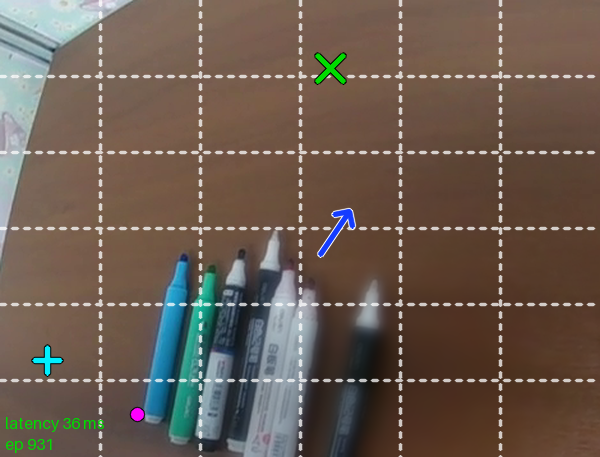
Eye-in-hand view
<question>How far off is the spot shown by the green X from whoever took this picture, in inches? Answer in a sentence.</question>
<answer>From the look of it, the spot shown by the green X is 14.6 inches from the camera.</answer>
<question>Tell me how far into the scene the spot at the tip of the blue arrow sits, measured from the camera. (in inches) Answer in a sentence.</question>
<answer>The camera sees the spot at the tip of the blue arrow at a depth of 12.9 inches.</answer>
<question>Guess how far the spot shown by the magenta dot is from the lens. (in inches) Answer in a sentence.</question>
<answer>The spot shown by the magenta dot has a depth from the camera of 14.8 inches.</answer>
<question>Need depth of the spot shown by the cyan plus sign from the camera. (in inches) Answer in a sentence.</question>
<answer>The depth of the spot shown by the cyan plus sign is 18.3 inches.</answer>
